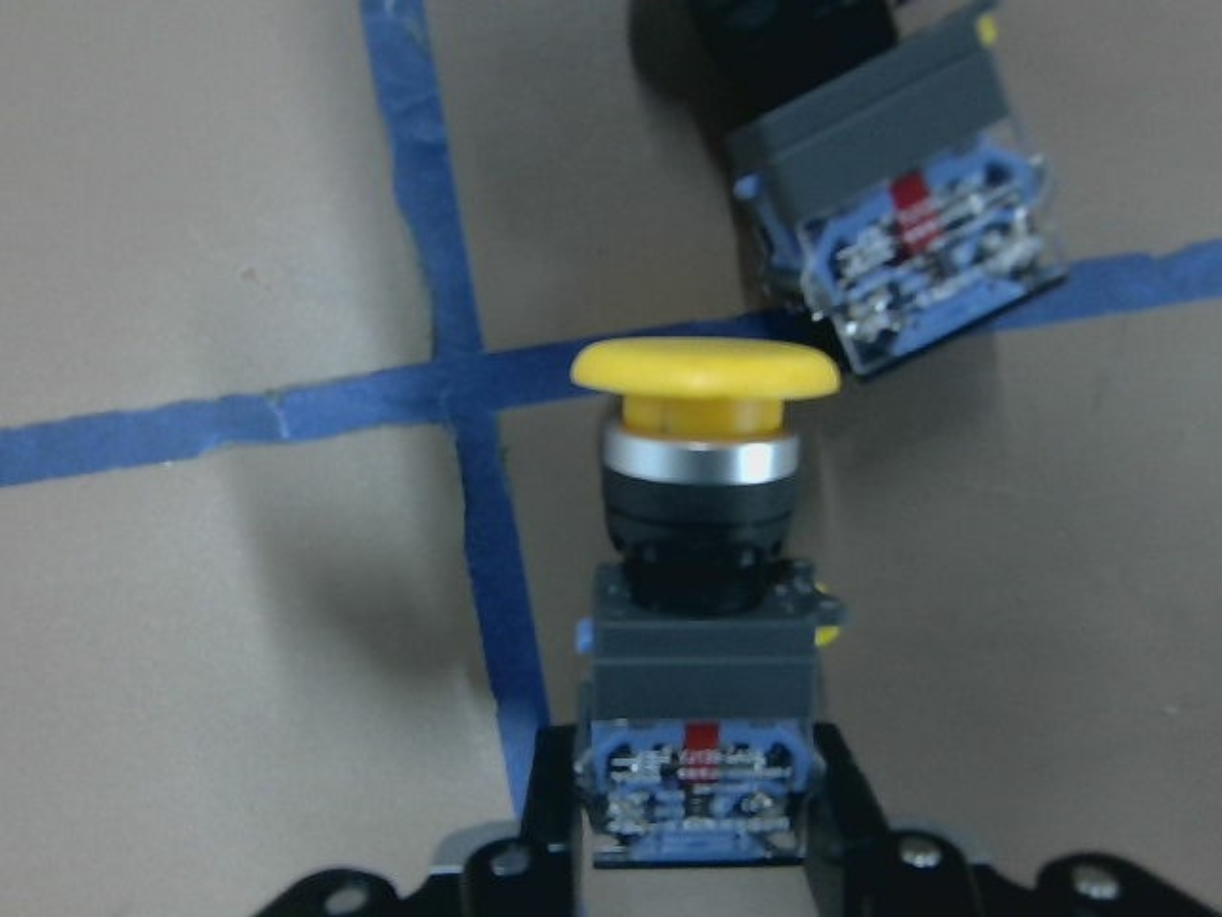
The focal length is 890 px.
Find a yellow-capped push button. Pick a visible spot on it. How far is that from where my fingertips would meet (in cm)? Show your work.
Where the fingertips would meet: pixel (684, 779), depth: about 16.0 cm
Yellow-capped push button: pixel (684, 386), depth: about 11.8 cm
Ahead = object depth - fingertip depth = 11.8 - 16.0 = -4.2 cm
Right of the fingertips: about -0.3 cm
Down from the fingertips: about -6.7 cm
Straight-line distance = sqrt(ahead^2 + right^2 + down^2) = sqrt((-4.2)^2 + (-0.3)^2 + (-6.7)^2) = 7.9 cm
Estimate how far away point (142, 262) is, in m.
0.148
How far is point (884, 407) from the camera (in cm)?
15.7
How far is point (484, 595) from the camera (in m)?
0.162
